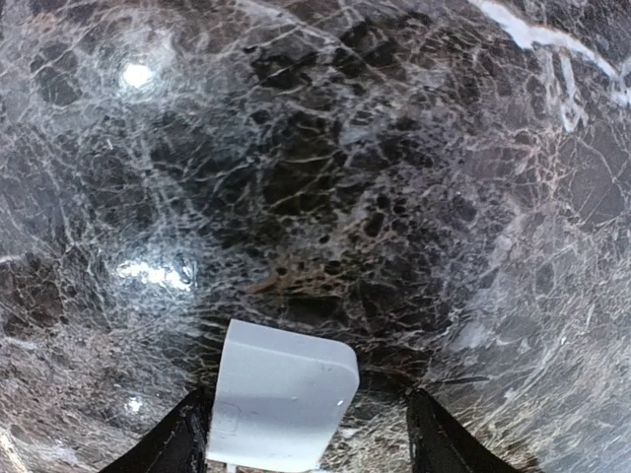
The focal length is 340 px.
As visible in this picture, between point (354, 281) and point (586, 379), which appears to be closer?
point (354, 281)

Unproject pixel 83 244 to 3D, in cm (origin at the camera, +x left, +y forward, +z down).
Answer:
(5.9, 7.6, 0.2)

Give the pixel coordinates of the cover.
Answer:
(281, 404)

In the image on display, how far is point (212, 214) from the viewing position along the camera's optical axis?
0.244ft

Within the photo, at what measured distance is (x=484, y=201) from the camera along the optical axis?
7.5 centimetres

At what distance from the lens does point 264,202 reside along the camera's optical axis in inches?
2.91

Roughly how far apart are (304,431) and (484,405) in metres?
0.07

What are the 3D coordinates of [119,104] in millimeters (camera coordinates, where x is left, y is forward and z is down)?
(42, 65, -30)

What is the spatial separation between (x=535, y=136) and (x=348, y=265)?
59 mm

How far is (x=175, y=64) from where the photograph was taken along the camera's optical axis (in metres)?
0.06

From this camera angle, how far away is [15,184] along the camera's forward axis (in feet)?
0.23

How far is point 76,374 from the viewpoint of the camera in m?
0.09

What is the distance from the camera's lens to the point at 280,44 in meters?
0.06

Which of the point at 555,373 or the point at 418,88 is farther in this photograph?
the point at 555,373

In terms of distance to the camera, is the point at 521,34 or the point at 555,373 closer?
the point at 521,34

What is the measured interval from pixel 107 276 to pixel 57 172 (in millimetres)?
31

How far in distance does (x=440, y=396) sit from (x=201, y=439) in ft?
0.25

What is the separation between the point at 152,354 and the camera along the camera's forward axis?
8.8 centimetres
